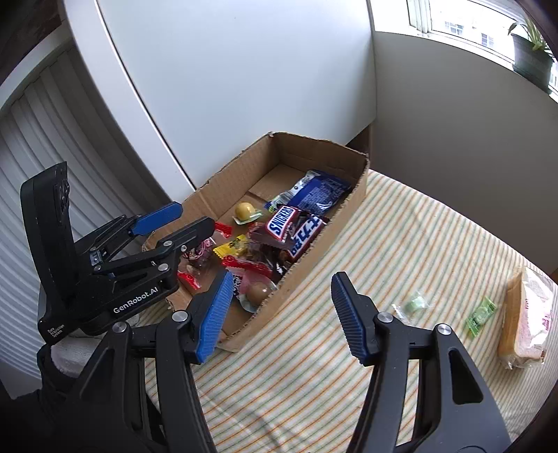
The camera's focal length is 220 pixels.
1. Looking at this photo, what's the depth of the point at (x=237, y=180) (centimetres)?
That's 30 centimetres.
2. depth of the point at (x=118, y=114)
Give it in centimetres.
The point at (x=118, y=114) sits about 17 centimetres away.
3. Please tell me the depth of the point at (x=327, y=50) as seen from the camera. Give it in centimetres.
I'd estimate 35 centimetres.
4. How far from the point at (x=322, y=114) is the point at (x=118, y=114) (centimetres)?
Around 40 centimetres.
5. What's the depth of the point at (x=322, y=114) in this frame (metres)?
Its depth is about 0.44 metres.
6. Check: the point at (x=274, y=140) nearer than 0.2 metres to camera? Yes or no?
No
